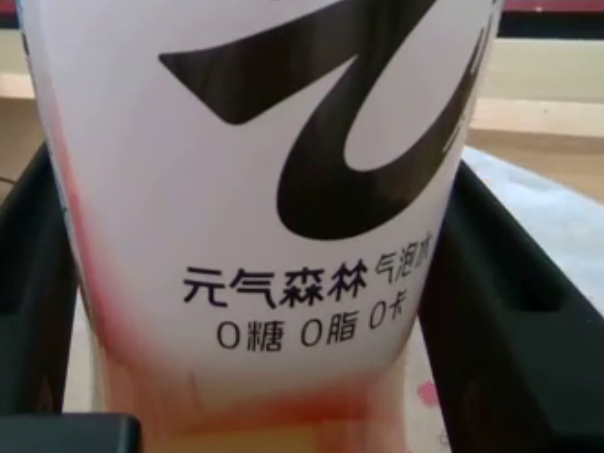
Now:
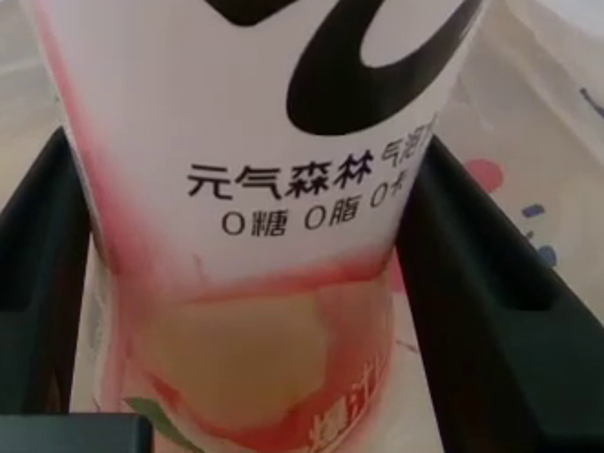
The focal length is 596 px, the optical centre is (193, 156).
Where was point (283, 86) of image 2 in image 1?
moved
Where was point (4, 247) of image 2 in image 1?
on the gripper
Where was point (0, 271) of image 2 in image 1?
on the gripper
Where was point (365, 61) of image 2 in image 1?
on the gripper
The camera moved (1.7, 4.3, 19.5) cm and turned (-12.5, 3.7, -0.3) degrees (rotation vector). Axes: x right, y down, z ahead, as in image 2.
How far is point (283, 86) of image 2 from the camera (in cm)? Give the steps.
Match in image 1: it moved, so can't triangulate
Estimated depth ≈ 6.2 cm
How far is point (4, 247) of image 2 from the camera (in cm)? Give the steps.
Match in image 1: it moves with the camera, so can't triangulate
Estimated depth ≈ 9.0 cm
